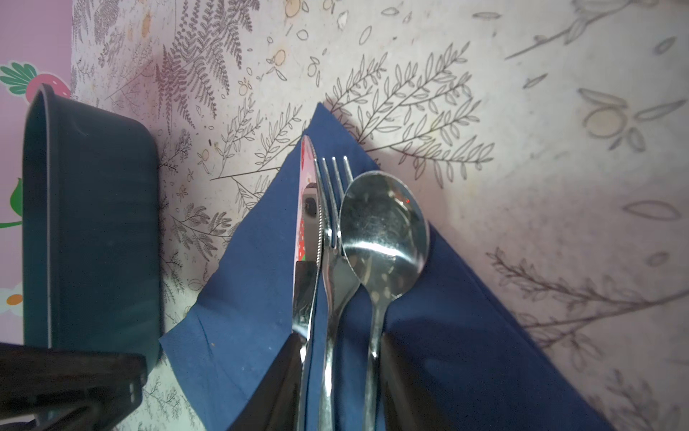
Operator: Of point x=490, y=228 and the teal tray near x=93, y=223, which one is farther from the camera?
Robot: It would be the teal tray near x=93, y=223.
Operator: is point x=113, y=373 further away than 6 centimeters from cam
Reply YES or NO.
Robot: YES
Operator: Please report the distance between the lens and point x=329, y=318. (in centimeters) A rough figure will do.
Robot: Roughly 11 centimeters from the viewpoint.
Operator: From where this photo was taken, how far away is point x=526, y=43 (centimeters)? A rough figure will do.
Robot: Its depth is about 7 centimeters.
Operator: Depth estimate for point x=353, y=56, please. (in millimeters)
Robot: I'd say 108 millimeters.
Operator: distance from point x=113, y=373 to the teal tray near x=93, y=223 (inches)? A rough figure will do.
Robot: ~5 inches
